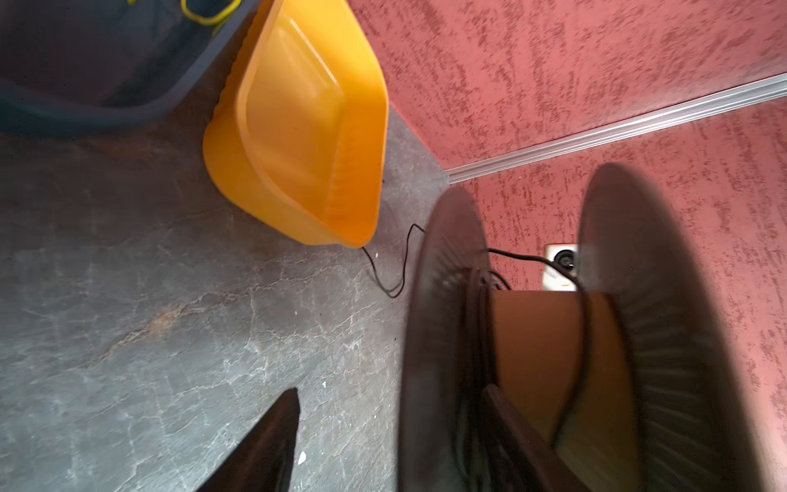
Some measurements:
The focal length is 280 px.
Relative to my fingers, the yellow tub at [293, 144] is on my left.
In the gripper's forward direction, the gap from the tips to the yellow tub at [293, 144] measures 0.242 meters.
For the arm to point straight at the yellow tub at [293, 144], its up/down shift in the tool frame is 0.045 meters up.
